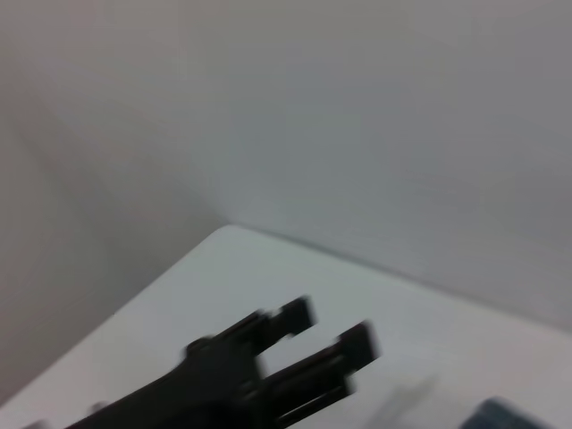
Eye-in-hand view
Do you think the point at x=459, y=105 or the point at x=138, y=254 is closer to the camera?
the point at x=459, y=105
Do you think the point at x=492, y=102 or the point at x=153, y=147 is closer to the camera?
the point at x=492, y=102
Do you think the point at x=465, y=314 or the point at x=258, y=220 is closer to the camera?
the point at x=465, y=314
Compute the depth of the point at x=154, y=306 in camera coordinates.
69.0 centimeters
Give me the direct distance from the point at x=492, y=102 to the point at x=138, y=254.
80.6 centimeters
how far is the point at x=258, y=220 from the point at x=465, y=314 in real life
26.8 centimeters
